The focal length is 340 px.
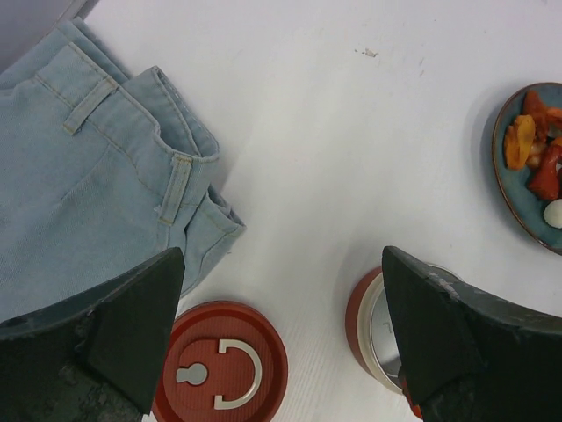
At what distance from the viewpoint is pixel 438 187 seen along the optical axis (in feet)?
1.234

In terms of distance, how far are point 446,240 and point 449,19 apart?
281 mm

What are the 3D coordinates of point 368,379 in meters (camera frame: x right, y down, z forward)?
(0.077, 0.159, 0.321)

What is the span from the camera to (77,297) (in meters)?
0.093

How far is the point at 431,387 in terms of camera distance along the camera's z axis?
0.098 meters

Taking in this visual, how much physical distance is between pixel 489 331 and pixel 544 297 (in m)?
0.403

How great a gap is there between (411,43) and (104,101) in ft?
1.129

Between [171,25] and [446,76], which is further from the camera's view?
[446,76]

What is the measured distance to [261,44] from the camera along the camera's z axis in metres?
0.362

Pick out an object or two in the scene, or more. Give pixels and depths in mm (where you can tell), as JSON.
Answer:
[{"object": "red bowl", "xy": [373, 321]}, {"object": "red lid", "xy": [219, 365], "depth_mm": 280}]

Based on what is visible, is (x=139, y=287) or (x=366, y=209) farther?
(x=366, y=209)

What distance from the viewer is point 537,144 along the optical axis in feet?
1.268

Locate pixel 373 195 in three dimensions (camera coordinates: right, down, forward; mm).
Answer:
(91, -15, 357)

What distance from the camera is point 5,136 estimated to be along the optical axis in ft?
0.916

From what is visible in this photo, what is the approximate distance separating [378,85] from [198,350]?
327 mm

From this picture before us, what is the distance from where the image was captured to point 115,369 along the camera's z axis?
0.292 ft

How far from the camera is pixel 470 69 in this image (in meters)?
0.418
